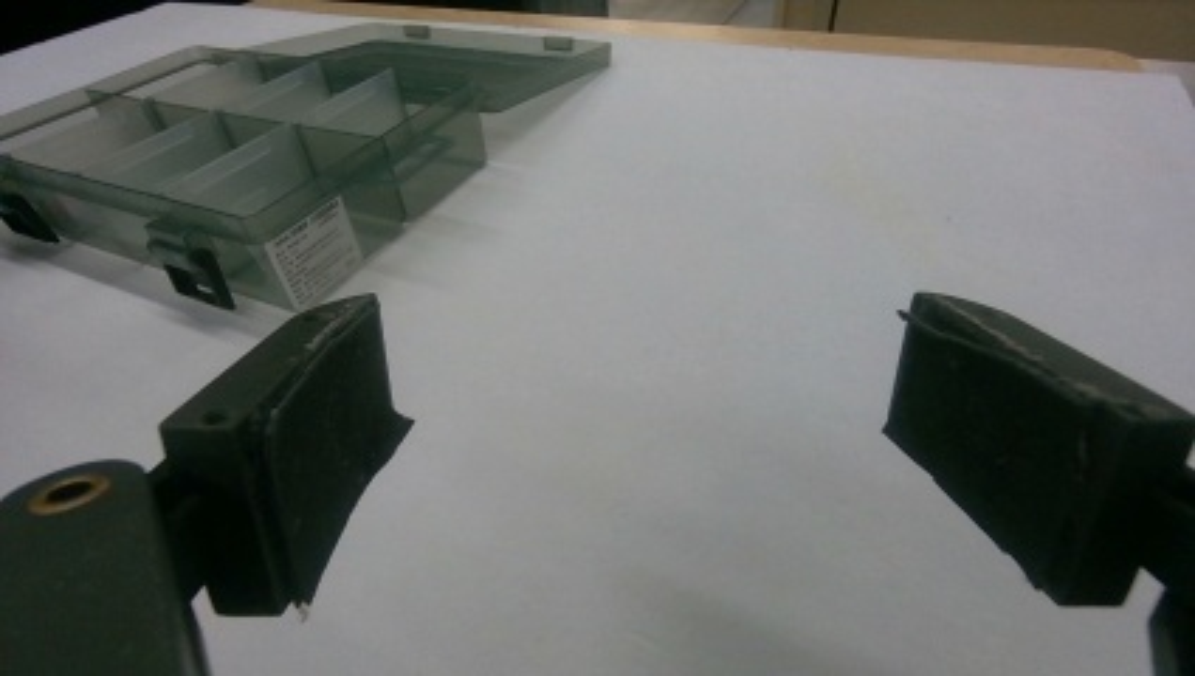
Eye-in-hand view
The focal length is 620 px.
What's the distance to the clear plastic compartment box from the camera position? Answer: 24.4 cm
